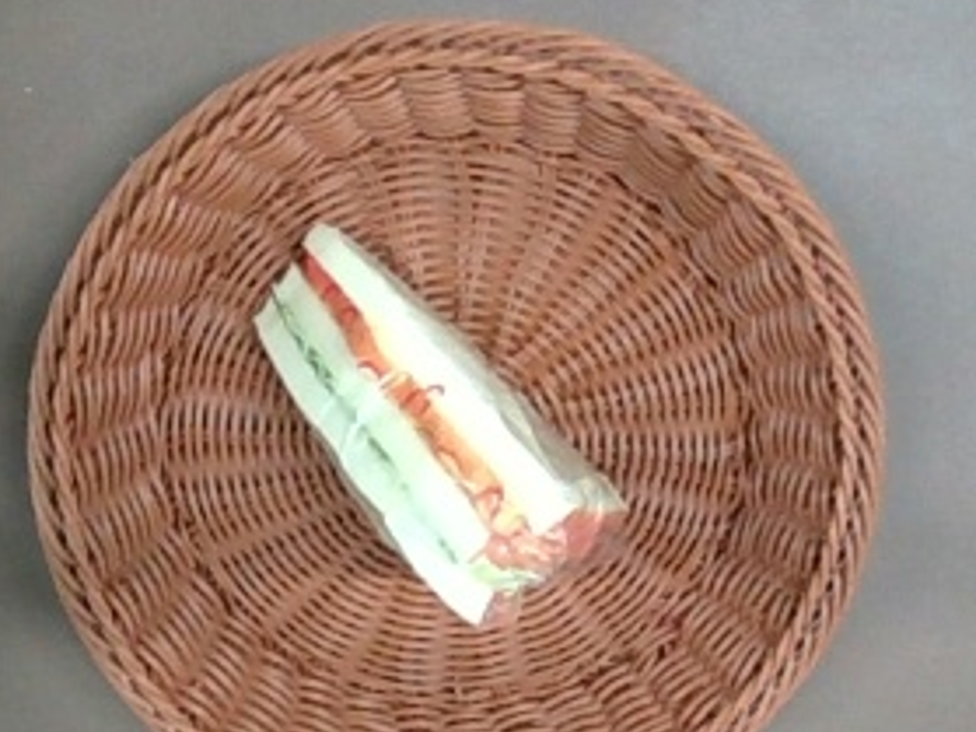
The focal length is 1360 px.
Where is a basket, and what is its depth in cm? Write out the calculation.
Position in the image: (729, 390)
Opposite edges: (29, 436), (879, 436)
Size in pixels = 879 - 29 = 850 px
Physical size ~ 29.5 cm
Distance = focal length * physical size / size in pixels = 1360 * 29.5 / 850 = 47.2 cm
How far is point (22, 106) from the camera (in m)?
0.501
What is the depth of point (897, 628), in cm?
54.5
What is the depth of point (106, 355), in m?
0.481
